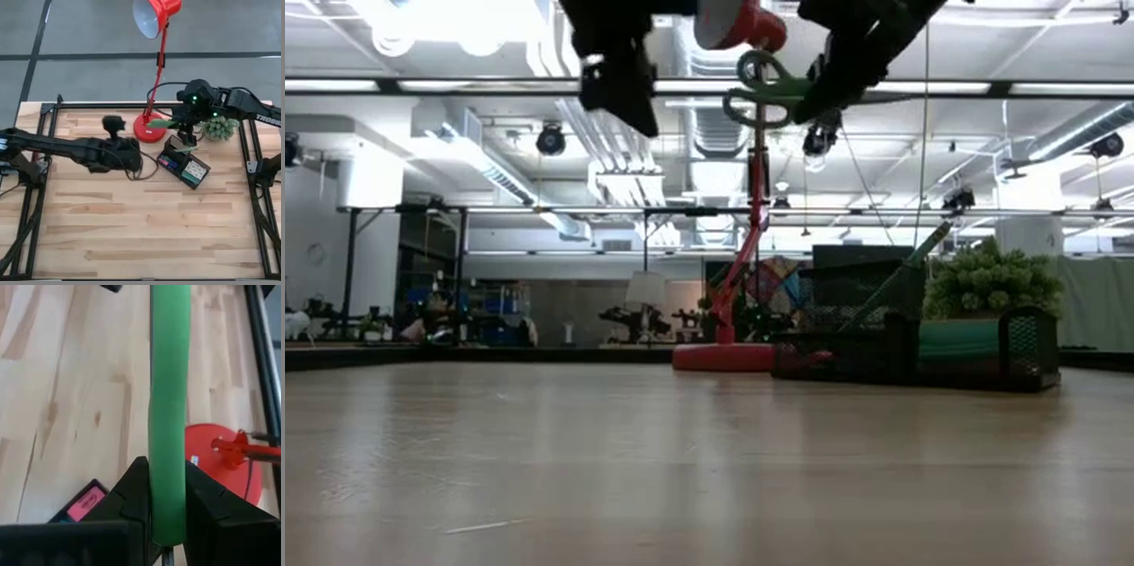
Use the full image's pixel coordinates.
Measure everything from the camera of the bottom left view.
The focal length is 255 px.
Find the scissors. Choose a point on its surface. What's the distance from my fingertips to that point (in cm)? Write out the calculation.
Where the fingertips would meet: pixel (167, 467), depth ≈ 10.9 cm
Scissors: pixel (169, 472), depth ≈ 7.7 cm
Ahead = object depth - fingertip depth = 7.7 - 10.9 = -3.2 cm
Right of the fingertips ≈ -0.3 cm
Down from the fingertips ≈ -0.4 cm
Straight-line distance = √(ahead² + right² + down²) = √((-3.2)² + (-0.3)² + (-0.4)²) = 3.2 cm
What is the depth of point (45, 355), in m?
0.41
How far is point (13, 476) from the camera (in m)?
0.33
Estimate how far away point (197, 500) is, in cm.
7.1
